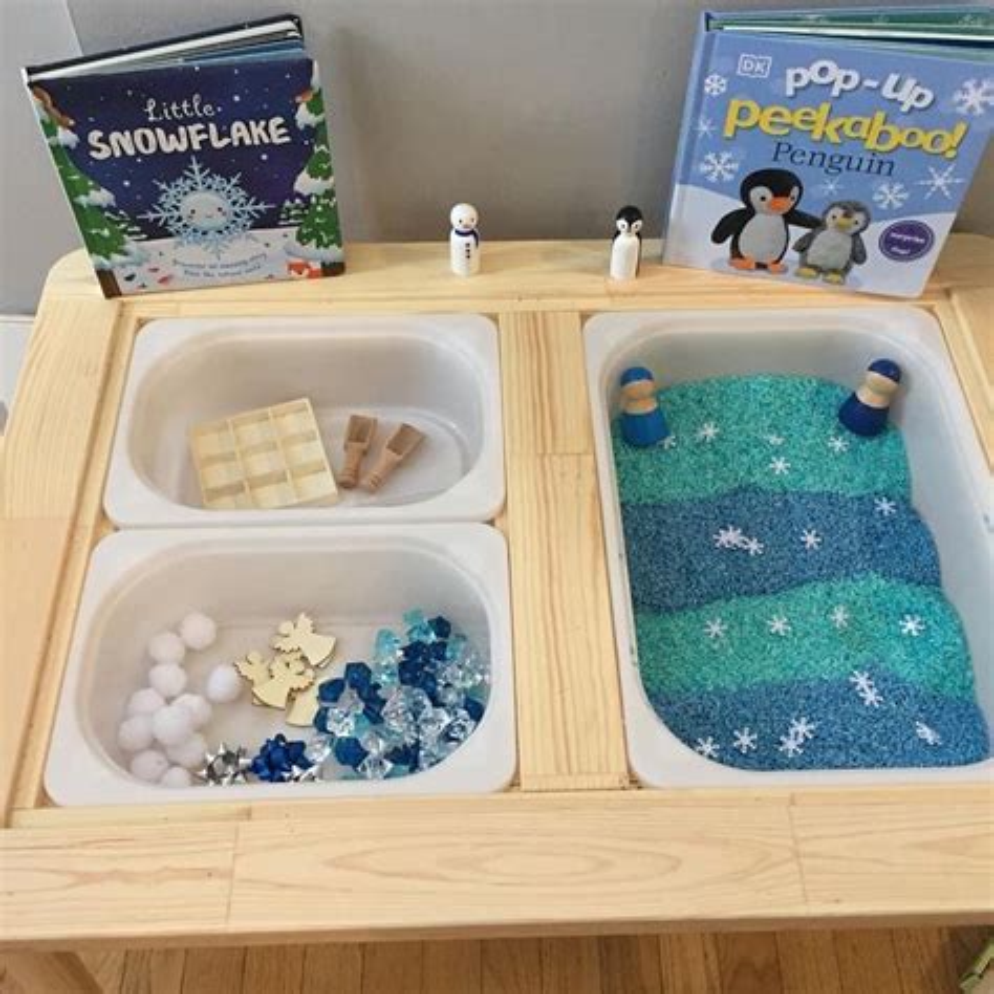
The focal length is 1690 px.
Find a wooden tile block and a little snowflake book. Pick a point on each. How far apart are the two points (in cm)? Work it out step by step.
Wooden tile block: pixel (263, 460), depth: about 147.1 cm
Little snowflake book: pixel (196, 158), depth: about 135.7 cm
Offset in the image plane: about 24.2 cm
Depth offset = 147.1 - 135.7 = 11.4 cm
Distance = sqrt(offset in the image plane^2 + depth offset^2) = sqrt(24.2^2 + 11.4^2) = 26.8 cm
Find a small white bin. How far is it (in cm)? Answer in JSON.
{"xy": [250, 617], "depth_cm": 141.2}
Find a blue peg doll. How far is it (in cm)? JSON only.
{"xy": [640, 409], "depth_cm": 146.8}
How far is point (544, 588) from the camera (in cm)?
129.2
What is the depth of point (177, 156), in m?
1.353
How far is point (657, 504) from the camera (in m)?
1.452
